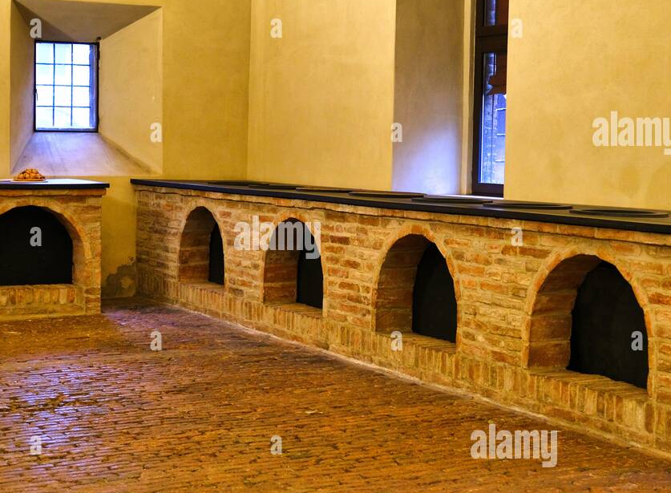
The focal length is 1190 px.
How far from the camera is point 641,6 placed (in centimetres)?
844

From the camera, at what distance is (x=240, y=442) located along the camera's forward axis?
6.71 m

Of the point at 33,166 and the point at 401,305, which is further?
the point at 33,166

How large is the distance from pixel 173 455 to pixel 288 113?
6887 millimetres

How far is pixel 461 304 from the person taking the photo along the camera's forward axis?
819 cm

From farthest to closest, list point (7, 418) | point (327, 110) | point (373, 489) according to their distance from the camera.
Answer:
point (327, 110), point (7, 418), point (373, 489)

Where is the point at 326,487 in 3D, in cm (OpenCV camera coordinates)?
(-4, 120, 588)

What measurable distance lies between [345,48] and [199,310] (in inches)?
115

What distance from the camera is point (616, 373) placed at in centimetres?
749

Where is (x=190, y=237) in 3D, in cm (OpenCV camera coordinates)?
(-148, -9, 1207)

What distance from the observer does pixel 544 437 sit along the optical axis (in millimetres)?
6973

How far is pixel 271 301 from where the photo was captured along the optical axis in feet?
34.8

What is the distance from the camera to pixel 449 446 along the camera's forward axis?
22.2 feet

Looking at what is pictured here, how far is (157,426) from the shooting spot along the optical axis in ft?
23.1

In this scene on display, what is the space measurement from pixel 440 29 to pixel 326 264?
2.75 metres

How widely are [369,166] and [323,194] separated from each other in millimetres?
1674

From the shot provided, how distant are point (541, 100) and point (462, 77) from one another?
1971 mm

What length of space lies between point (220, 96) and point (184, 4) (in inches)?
42.7

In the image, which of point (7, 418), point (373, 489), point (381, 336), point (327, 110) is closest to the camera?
point (373, 489)

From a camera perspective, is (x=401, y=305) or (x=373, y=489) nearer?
(x=373, y=489)

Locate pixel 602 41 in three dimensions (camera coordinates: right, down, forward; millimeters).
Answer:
(1927, -1483, 8752)

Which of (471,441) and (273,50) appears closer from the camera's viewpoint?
(471,441)

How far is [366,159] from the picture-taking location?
1129cm
